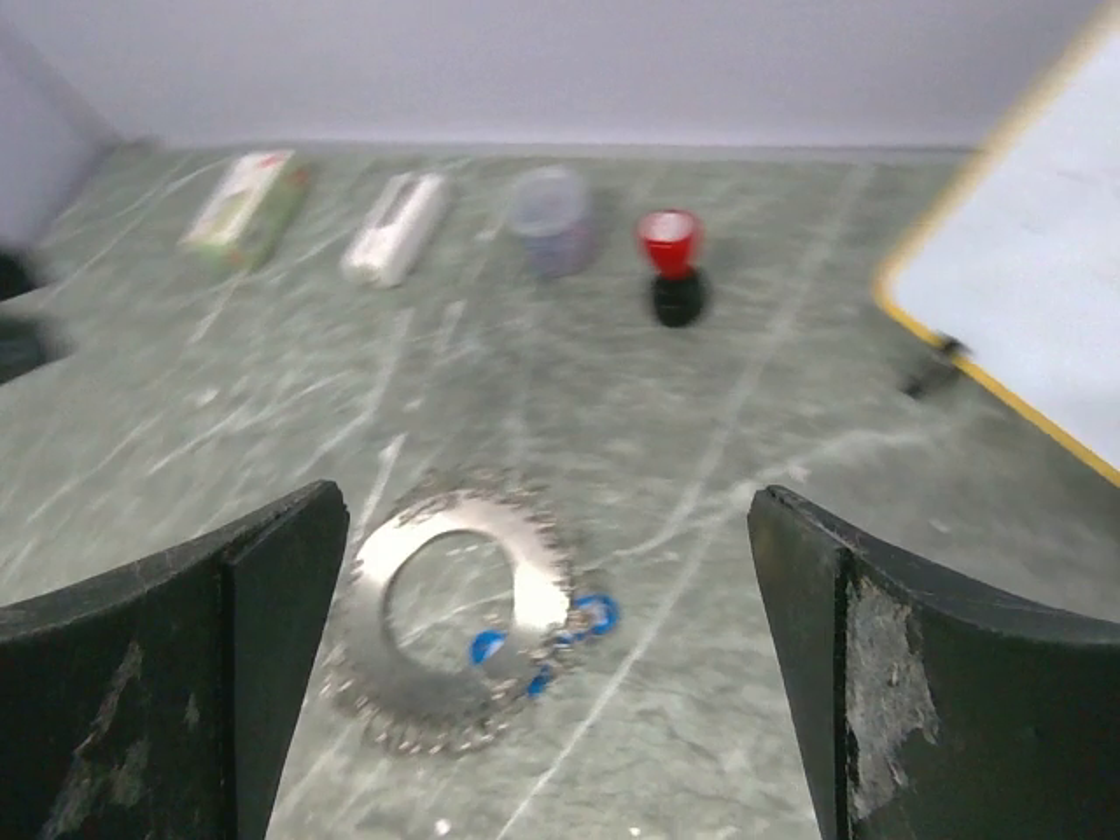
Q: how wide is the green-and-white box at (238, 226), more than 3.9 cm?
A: yes
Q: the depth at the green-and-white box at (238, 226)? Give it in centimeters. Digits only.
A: 57.3
